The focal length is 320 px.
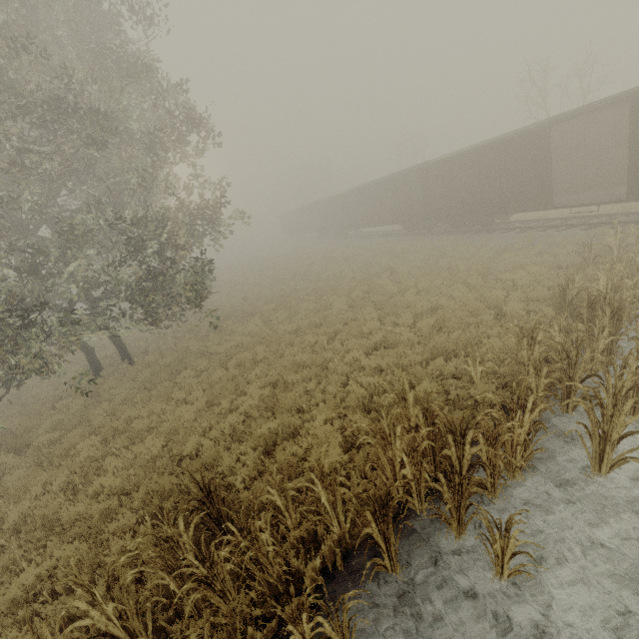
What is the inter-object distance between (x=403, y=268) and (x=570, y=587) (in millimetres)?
14694

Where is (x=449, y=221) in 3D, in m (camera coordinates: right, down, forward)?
(8.72, -6.58, 21.39)

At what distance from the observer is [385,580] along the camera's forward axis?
14.4ft

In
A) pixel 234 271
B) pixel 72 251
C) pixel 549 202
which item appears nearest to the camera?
pixel 72 251

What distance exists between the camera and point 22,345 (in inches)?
344

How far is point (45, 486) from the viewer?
25.7ft

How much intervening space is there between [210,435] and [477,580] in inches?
243

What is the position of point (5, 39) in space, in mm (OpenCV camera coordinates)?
(-8385, -7478, 8531)

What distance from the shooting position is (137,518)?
20.9 ft

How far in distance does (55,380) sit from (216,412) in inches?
496

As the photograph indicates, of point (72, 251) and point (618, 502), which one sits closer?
point (618, 502)

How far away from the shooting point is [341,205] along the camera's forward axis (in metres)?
33.2

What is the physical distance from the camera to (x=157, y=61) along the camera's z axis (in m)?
11.8

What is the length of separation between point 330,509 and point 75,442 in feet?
27.9

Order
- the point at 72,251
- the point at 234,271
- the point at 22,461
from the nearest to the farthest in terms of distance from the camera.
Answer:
the point at 22,461 < the point at 72,251 < the point at 234,271

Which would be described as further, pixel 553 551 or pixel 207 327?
pixel 207 327

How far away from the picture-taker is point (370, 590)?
4328 millimetres

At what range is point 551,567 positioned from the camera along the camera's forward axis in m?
4.11

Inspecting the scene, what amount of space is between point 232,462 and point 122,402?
752 cm

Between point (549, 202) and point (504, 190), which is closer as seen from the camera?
point (549, 202)

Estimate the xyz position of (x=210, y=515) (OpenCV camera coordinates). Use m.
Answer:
(-1.72, 3.09, 5.03)

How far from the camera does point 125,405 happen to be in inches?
423

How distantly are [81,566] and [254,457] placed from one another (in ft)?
10.7
